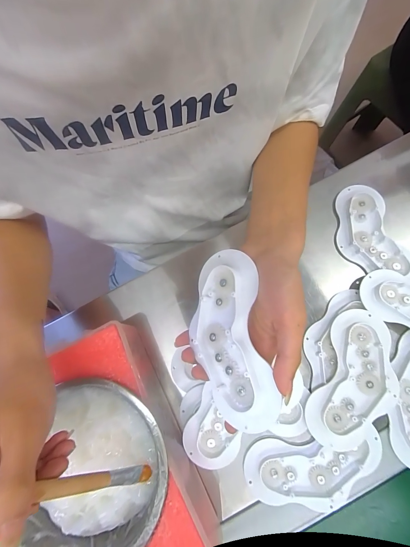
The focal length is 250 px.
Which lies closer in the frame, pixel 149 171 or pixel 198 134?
pixel 198 134

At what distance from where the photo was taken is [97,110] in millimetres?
210

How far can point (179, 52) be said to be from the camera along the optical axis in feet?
0.601

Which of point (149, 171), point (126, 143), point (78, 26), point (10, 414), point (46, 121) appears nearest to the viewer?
point (78, 26)

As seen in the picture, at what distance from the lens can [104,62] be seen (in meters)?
0.172

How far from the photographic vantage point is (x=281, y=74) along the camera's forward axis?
0.225 m

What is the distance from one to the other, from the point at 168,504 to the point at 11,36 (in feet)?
1.220

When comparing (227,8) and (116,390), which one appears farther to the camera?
(116,390)

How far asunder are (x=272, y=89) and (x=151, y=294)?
1.567 feet

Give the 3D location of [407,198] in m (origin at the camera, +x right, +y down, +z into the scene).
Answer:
(0.281, -0.105, 0.352)

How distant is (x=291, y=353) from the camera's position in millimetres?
192

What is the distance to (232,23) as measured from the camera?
7.14 inches

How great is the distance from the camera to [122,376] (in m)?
0.265

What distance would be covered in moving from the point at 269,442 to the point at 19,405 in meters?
0.253

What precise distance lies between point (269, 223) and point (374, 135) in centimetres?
126.6

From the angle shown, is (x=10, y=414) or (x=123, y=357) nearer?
(x=10, y=414)

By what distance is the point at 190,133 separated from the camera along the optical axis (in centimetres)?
27.7

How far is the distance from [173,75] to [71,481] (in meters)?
0.327

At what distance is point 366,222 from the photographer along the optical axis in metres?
0.339

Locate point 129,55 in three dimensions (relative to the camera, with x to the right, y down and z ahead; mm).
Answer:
(-51, -148, 172)

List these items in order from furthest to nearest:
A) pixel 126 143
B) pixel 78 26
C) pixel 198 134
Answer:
pixel 198 134, pixel 126 143, pixel 78 26

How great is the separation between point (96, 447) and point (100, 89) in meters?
0.328

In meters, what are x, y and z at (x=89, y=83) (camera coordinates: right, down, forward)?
(-0.083, -0.138, 0.184)
